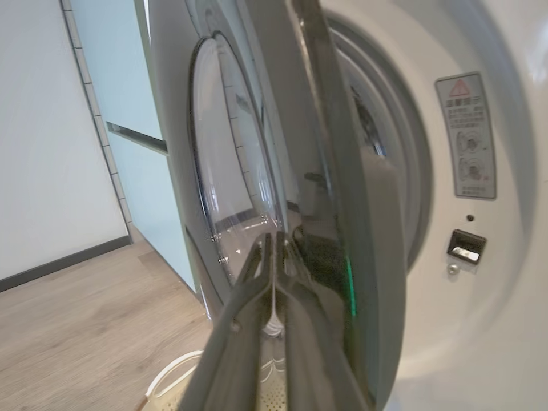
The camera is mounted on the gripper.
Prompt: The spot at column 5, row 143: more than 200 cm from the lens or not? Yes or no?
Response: no

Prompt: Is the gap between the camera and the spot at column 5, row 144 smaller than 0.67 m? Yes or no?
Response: no

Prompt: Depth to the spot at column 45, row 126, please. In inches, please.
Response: approx. 40.2 in

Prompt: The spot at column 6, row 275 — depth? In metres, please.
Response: approx. 1.076 m

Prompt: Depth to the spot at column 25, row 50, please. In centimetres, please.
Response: approx. 92.4 cm

